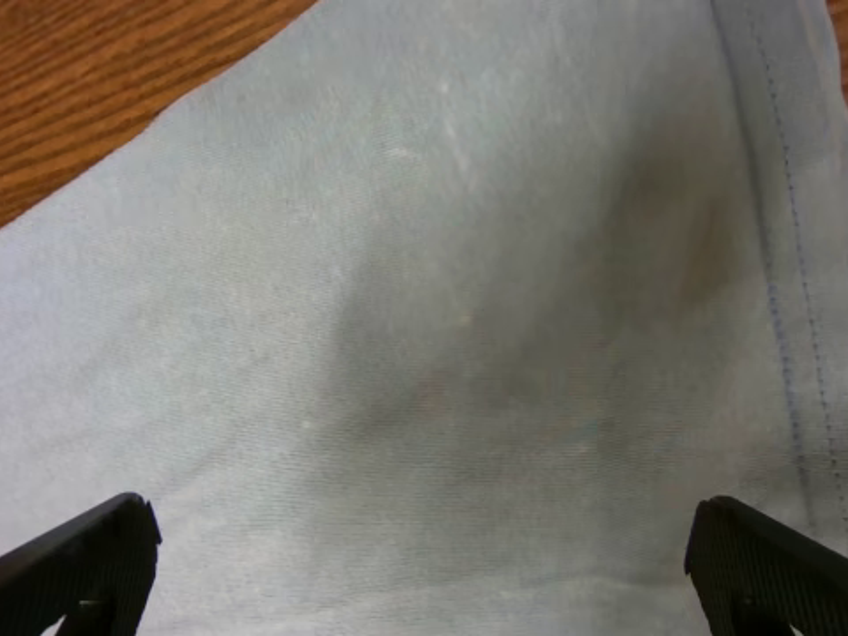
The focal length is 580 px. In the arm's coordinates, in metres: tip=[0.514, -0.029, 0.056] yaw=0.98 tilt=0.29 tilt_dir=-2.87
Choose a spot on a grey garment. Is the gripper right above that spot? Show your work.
Grey garment: at (456, 306)
Where the gripper would land: (473, 396)
Error right in the image: about -0.005 m
Error up in the image: about 0.024 m
Image right, in the arm's axes = (cos(yaw), sin(yaw)) = (cos(0.98), sin(0.98)) = (0.557, 0.830)
Image up, in the arm's axes = (-sin(yaw), cos(yaw)) = (-0.830, 0.557)
Move = error right * image right + error up * image up = -0.005 * (0.557, 0.830) + 0.024 * (-0.830, 0.557) = (-0.023, 0.009) m
Goal = tip + move = (0.514, -0.029) + (-0.023, 0.009) = (0.491, -0.020) m
Distance to move = sqrt((-0.023)^2 + 0.009^2) = 0.025 m
Lined up (within 0.02 m)? 0.025 >= 0.02, so no
